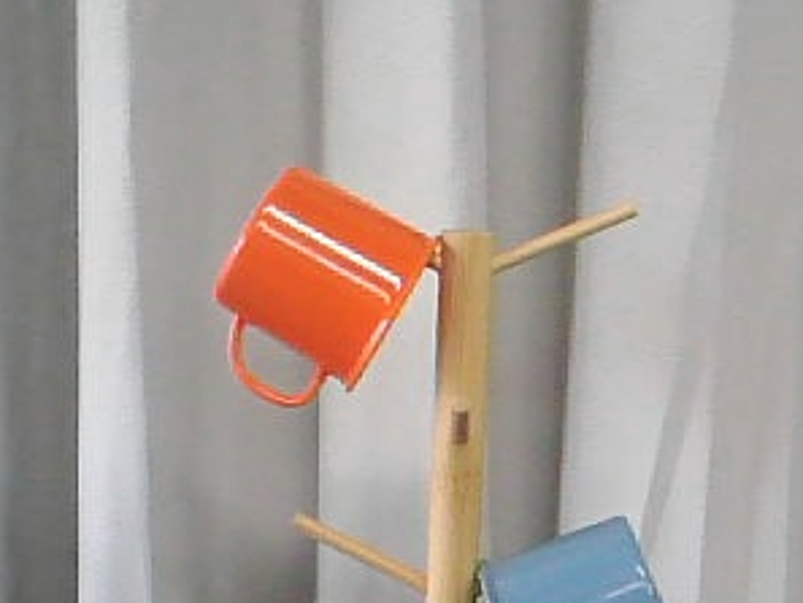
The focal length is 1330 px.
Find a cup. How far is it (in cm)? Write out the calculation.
Location: (325, 266)
Opposite edges: (233, 252), (382, 336)
Size in the image = sqrt((382 - 233)^2 + (336 - 252)^2) = 171 px
True size: about 6.4 cm
Depth = focal length * true size / size in the image = 1330 * 6.4 / 171 = 49.8 cm
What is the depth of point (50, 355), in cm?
74.3
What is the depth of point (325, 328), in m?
0.505
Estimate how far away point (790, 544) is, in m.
0.697
